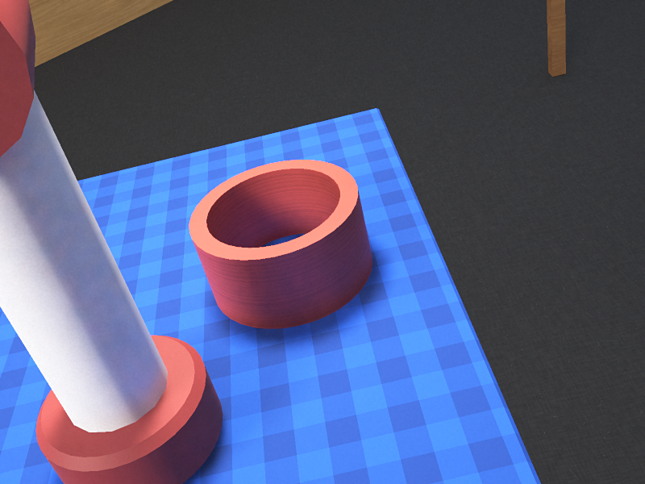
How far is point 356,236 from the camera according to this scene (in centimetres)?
38.8

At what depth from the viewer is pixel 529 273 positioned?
5.023ft

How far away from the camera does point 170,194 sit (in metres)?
0.53

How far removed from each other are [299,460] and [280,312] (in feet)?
0.29

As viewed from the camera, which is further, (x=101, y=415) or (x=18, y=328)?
(x=101, y=415)

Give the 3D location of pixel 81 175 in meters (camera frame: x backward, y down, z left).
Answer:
(-2.345, -0.216, 0.783)

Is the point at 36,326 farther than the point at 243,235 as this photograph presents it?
No

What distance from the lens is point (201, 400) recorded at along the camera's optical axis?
31.8 centimetres

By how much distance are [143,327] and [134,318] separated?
0.01 metres

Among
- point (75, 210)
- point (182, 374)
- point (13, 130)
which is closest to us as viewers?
point (13, 130)

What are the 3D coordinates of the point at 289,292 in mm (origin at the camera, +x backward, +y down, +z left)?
(-375, 26, 17)

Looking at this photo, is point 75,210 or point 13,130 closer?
point 13,130

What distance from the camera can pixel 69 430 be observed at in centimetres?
31.2

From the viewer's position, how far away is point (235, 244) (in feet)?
1.44

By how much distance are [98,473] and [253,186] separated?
0.636ft

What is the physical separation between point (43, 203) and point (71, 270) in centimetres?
2.9

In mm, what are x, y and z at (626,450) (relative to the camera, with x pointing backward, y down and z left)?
(-1153, 332, -485)

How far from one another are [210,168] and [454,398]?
295 millimetres

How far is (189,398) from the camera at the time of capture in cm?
31.4

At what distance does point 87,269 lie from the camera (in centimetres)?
27.0

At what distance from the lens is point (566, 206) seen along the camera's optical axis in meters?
1.69

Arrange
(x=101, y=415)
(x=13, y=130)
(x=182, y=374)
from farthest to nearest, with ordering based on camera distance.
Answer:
(x=182, y=374) → (x=101, y=415) → (x=13, y=130)

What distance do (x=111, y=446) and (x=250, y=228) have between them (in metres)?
0.18
